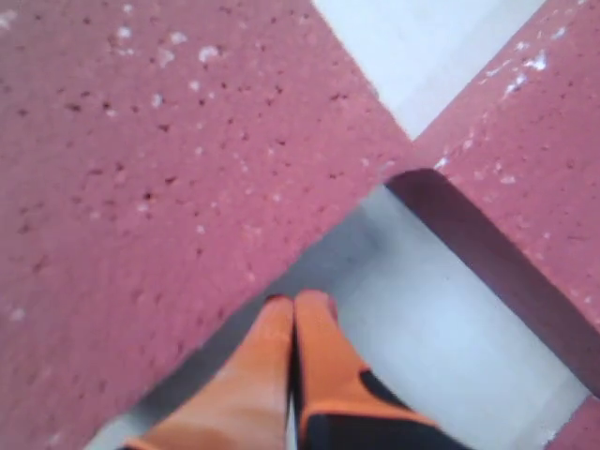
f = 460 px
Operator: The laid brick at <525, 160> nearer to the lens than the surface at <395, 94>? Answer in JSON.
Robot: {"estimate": true}
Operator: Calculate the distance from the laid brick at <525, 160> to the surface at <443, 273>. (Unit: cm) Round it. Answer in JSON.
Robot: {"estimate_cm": 6}
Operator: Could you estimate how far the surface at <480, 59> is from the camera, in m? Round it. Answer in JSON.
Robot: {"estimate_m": 0.19}
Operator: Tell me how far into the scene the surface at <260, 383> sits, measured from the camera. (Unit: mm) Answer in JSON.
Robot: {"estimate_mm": 76}
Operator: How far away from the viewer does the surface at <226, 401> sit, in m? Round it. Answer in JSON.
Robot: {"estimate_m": 0.07}
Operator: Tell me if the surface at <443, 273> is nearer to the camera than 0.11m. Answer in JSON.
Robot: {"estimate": false}
